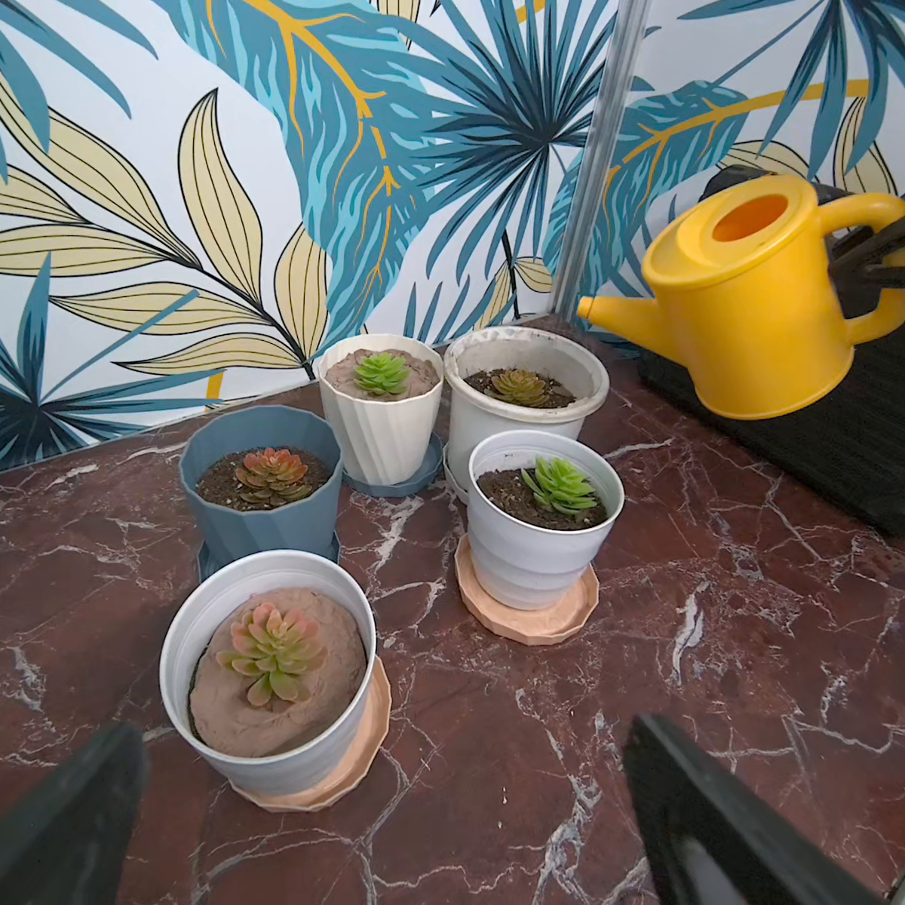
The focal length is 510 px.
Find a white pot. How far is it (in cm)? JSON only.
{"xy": [532, 560], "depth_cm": 40.9}
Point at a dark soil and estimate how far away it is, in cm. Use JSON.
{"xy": [502, 485], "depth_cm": 47.5}
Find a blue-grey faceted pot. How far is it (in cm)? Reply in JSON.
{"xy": [296, 526], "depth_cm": 40.2}
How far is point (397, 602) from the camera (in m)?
0.478
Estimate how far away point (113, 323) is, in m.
0.595
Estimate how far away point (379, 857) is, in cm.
33.4
